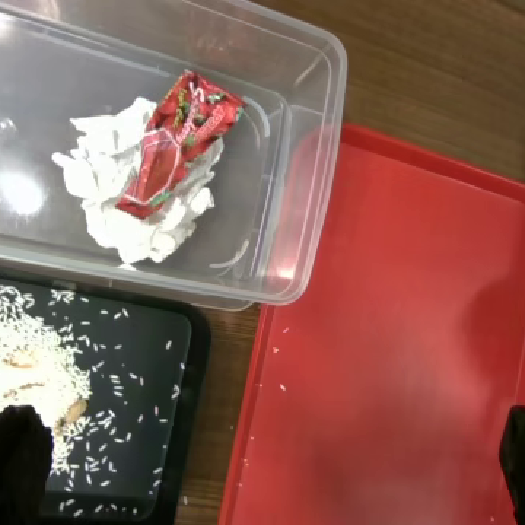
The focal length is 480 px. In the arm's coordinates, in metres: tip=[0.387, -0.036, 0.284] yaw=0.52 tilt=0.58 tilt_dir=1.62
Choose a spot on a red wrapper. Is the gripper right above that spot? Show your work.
Red wrapper: pixel (196, 115)
Where the gripper would land: (167, 325)
Gap right in the picture ~ 0.016 m
Gap up in the picture ~ 0.163 m
Picture right, in the arm's axes = (cos(yaw), sin(yaw)) = (cos(0.52), sin(0.52)) = (0.868, 0.497)
Picture up, in the arm's axes = (-sin(yaw), cos(yaw)) = (-0.497, 0.868)
Move = gap right * picture right + gap up * picture up = 0.016 * (0.868, 0.497) + 0.163 * (-0.497, 0.868) = (-0.067, 0.149) m
Target = tip + move = (0.387, -0.036) + (-0.067, 0.149) = (0.320, 0.113) m
Distance to move = sqrt((-0.067)**2 + 0.149**2) = 0.163 m
Lined up (within 0.02 m)? 0.163 >= 0.02, so no
